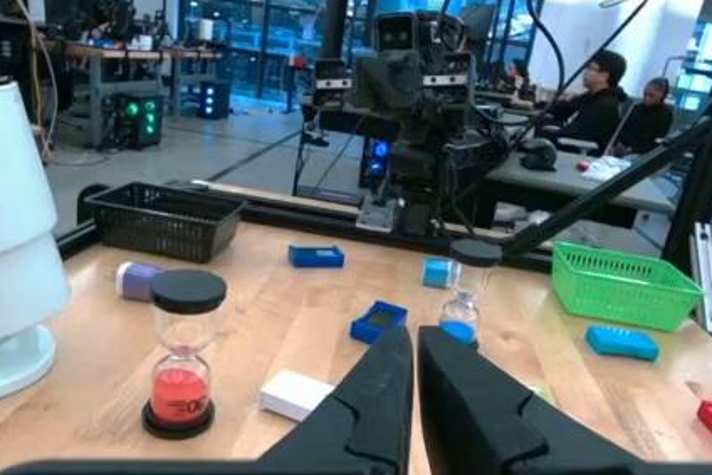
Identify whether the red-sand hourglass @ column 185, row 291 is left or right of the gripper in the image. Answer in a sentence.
The red-sand hourglass @ column 185, row 291 lies to the gripper's left.
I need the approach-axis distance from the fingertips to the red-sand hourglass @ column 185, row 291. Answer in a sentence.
To be level with the red-sand hourglass @ column 185, row 291, the gripper must still advance 0.193 meters.
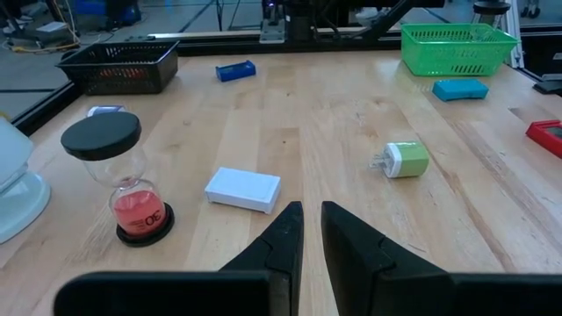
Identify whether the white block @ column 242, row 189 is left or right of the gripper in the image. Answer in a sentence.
The white block @ column 242, row 189 lies to the gripper's left.
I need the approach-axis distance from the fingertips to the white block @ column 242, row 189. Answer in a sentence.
To be level with the white block @ column 242, row 189, the gripper must still advance 0.130 meters.
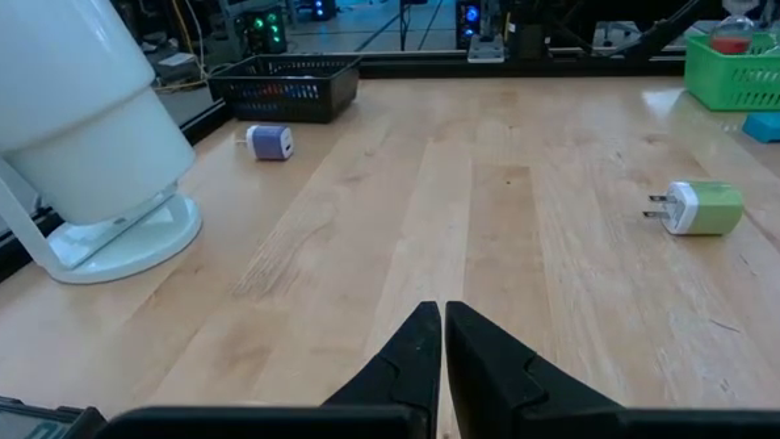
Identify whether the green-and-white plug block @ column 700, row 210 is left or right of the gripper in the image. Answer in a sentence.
The green-and-white plug block @ column 700, row 210 lies to the gripper's right.
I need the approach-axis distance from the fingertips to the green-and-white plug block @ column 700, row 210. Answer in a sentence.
To be level with the green-and-white plug block @ column 700, row 210, the gripper must still advance 0.148 meters.
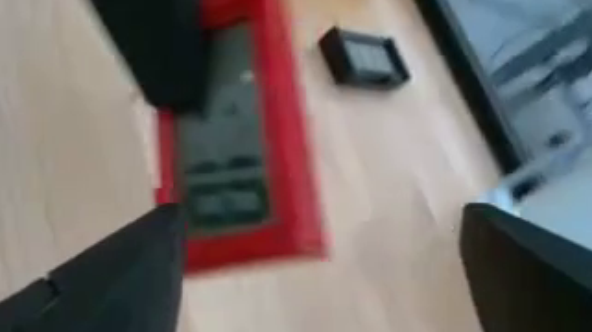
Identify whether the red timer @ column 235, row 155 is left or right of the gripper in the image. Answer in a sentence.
The red timer @ column 235, row 155 lies to the gripper's left.
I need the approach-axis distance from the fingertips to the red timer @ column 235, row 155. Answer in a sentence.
To be level with the red timer @ column 235, row 155, the gripper must still advance 0.016 meters.
